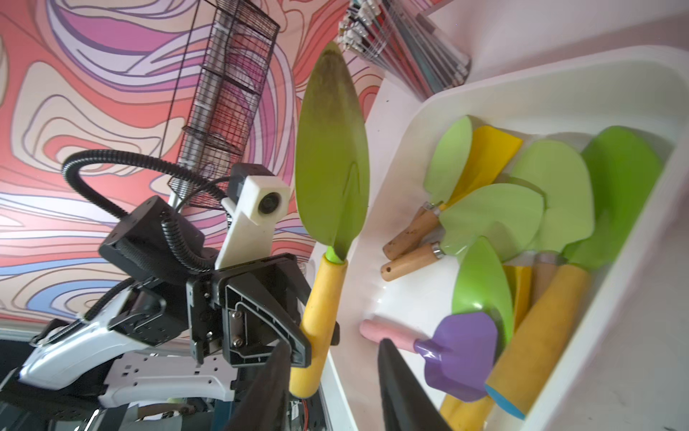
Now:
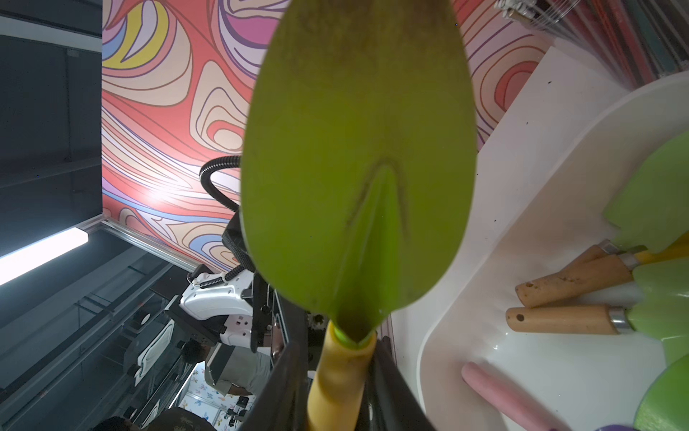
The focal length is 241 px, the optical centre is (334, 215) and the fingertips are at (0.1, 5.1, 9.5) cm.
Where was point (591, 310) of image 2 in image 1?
[423, 249]
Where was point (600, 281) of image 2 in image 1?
[425, 228]
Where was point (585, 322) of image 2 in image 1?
[422, 258]
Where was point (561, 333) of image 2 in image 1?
[411, 271]
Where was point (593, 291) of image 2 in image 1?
[423, 237]
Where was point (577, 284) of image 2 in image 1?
[414, 234]
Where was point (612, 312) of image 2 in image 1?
[433, 246]
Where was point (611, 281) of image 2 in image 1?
[430, 227]
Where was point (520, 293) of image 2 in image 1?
[386, 251]
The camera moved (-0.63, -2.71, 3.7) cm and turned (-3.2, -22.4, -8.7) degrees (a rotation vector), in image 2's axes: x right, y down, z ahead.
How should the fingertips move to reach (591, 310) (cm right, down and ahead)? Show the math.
Same point in image 1: (423, 249)
Lens distortion: small
With the camera's turn undone = (423, 249) rotated by (3.2, 22.4, 8.7) degrees = (546, 267)
Shift in x = 546 − 591 = -45 px
Pixels from centre = 546 − 334 = 212 px
Depth = (focal length × move right − pixels from centre × move ahead) / shift = (241 × (-0.63) − 212 × 3.7) / (-45) = (-151.83 − 784.4) / (-45) = -936.23 / (-45) = 20.8 cm
Right of the camera ≈ 22.2 cm
Down from the camera ≈ 7.7 cm
Offset = (right, down, depth) − fingertips = (22.2, 7.7, 20.8) − (0.1, 5.1, 9.5) = (22.1, 2.6, 11.3) cm
Would the fingertips close on that exact spot? no
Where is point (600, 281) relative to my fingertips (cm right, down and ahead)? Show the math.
Same point in image 1: (425, 228)
Lens distortion: small
With the camera's turn undone = (425, 228) rotated by (3.2, 22.4, 8.7) degrees = (555, 242)
Shift in x = 555 − 600 = -45 px
Pixels from centre = 555 − 334 = 221 px
Depth = (focal length × move right − pixels from centre × move ahead) / shift = (241 × (-0.63) − 221 × 3.7) / (-45) = (-151.83 − 817.7) / (-45) = -969.53 / (-45) = 21.5 cm
Right of the camera ≈ 23.8 cm
Down from the camera ≈ 5.5 cm
Offset = (right, down, depth) − fingertips = (23.8, 5.5, 21.5) − (0.1, 5.1, 9.5) = (23.7, 0.4, 12.0) cm
Would the fingertips close on that exact spot? no
